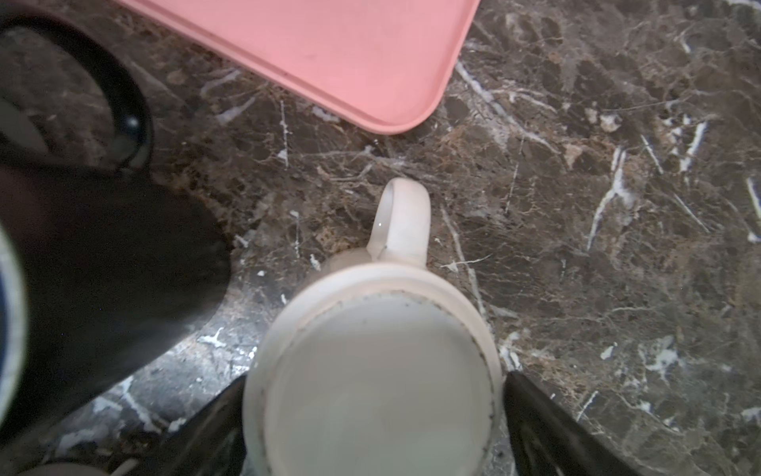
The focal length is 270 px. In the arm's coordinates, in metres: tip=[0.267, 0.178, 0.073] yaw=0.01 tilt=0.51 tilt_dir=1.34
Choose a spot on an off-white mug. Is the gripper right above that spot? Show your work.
Off-white mug: pixel (394, 316)
Spot straight below the gripper: (377, 387)
Gap right in the image ≈ 0.002 m
Gap up in the image ≈ 0.029 m
Image right, in the arm's axes = (cos(yaw), sin(yaw)) = (cos(0.01), sin(0.01)) = (1.000, 0.010)
Image up, in the arm's axes = (-sin(yaw), cos(yaw)) = (-0.010, 1.000)
Move = gap right × image right + gap up × image up = 0.002 × (1.000, 0.010) + 0.029 × (-0.010, 1.000) = (0.002, 0.029) m
New position = tip + move = (0.267, 0.178) + (0.002, 0.029) = (0.269, 0.207) m
Distance to move = √(0.002² + 0.029²) = 0.029 m
Lined up (within 0.02 m)? 0.029 ≥ 0.02, so no
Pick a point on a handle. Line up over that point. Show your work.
Handle: pixel (400, 233)
Spot straight below the gripper: (377, 387)
Gap right in the image ≈ 0.008 m
Gap up in the image ≈ 0.051 m
Image right, in the arm's axes = (cos(yaw), sin(yaw)) = (cos(0.01), sin(0.01)) = (1.000, 0.010)
Image up, in the arm's axes = (-sin(yaw), cos(yaw)) = (-0.010, 1.000)
Move = gap right × image right + gap up × image up = 0.008 × (1.000, 0.010) + 0.051 × (-0.010, 1.000) = (0.007, 0.051) m
New position = tip + move = (0.267, 0.178) + (0.007, 0.051) = (0.274, 0.229) m
Distance to move = √(0.007² + 0.051²) = 0.051 m
Lined up to begin with (within 0.02 m)? 0.051 ≥ 0.02, so no
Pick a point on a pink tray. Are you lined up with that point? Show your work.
Pink tray: pixel (366, 56)
Spot straight below the gripper: (377, 387)
Gap right in the image ≈ 0.001 m
Gap up in the image ≈ 0.149 m
Image right, in the arm's axes = (cos(yaw), sin(yaw)) = (cos(0.01), sin(0.01)) = (1.000, 0.010)
Image up, in the arm's axes = (-sin(yaw), cos(yaw)) = (-0.010, 1.000)
Move = gap right × image right + gap up × image up = 0.001 × (1.000, 0.010) + 0.149 × (-0.010, 1.000) = (0.000, 0.149) m
New position = tip + move = (0.267, 0.178) + (0.000, 0.149) = (0.267, 0.327) m
Distance to move = √(0.000² + 0.149²) = 0.149 m
Lined up (within 0.02 m)? 0.149 ≥ 0.02, so no
